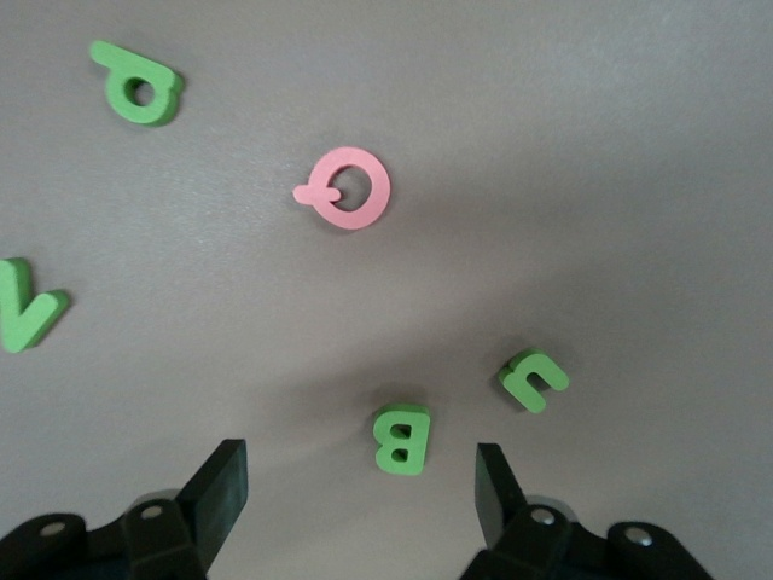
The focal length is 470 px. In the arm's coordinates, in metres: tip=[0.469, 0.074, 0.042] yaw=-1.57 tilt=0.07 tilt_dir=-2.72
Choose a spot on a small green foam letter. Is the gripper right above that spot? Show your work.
Small green foam letter: at (401, 428)
Where the gripper would land: (364, 413)
Offset right in the image: about 0.016 m
Offset up in the image: about -0.008 m
Image right, in the arm's axes = (cos(yaw), sin(yaw)) = (cos(-1.57), sin(-1.57)) = (0.001, -1.000)
Image up, in the arm's axes = (-sin(yaw), cos(yaw)) = (1.000, 0.001)
Move = offset right * image right + offset up * image up = 0.016 * (0.001, -1.000) + (-0.008) * (1.000, 0.001) = (-0.008, -0.016) m
Target = tip + move = (0.469, 0.074) + (-0.008, -0.016) = (0.461, 0.058) m
Length of the move = sqrt((-0.008)^2 + (-0.016)^2) = 0.018 m
Lined up (within 0.02 m)? 0.018 < 0.02, so yes
